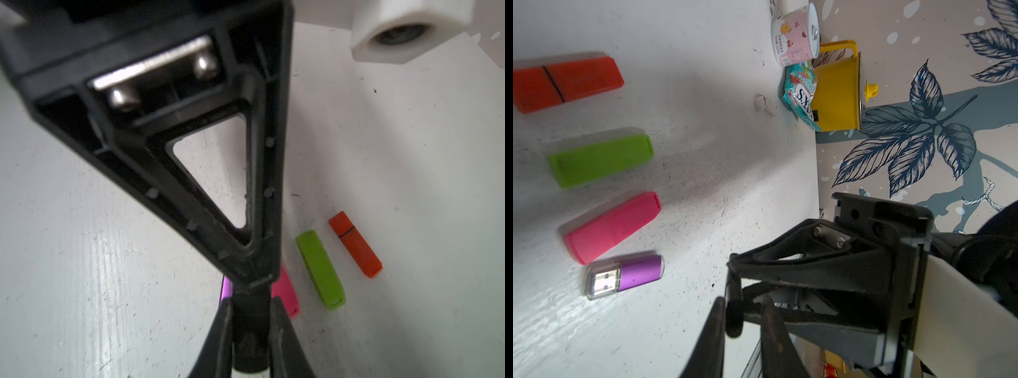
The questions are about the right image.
<question>how far forward must the claw go to be level with the purple usb drive near (638, 273)
Use millimetres. Just the number.</question>
<answer>40</answer>
<question>Would you need to slide right to line up with the purple usb drive near (638, 273)? Return a boolean.</question>
<answer>False</answer>
